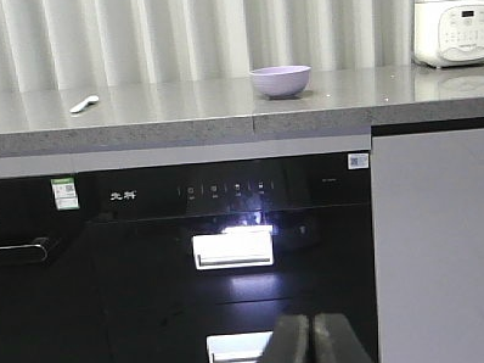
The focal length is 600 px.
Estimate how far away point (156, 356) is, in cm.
132.4
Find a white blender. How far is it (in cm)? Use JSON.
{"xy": [456, 26], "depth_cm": 152.4}
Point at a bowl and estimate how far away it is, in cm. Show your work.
Location: (281, 81)
Endpoints: (253, 81), (307, 81)
Span in the image = 307 − 253 = 54 px
Real span ≈ 11.5 cm
Depth = focal length × real span ÷ span in the image = 600 × 11.5 ÷ 54 = 127.8 cm
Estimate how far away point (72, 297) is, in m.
1.305
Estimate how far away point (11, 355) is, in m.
1.347
